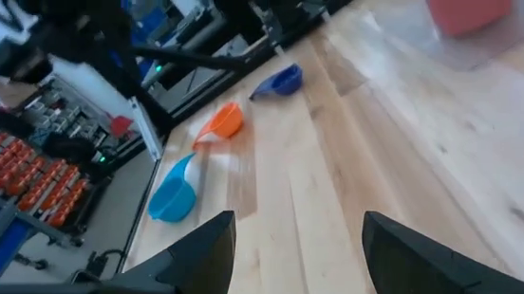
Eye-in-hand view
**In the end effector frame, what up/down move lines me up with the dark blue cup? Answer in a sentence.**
In the end effector frame, the vertical misalignment between the approach axis and the dark blue cup is 2.5cm up.

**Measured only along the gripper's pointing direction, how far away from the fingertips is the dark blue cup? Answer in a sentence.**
In the gripper's forward direction, the gap from the tips to the dark blue cup measures 41.7cm.

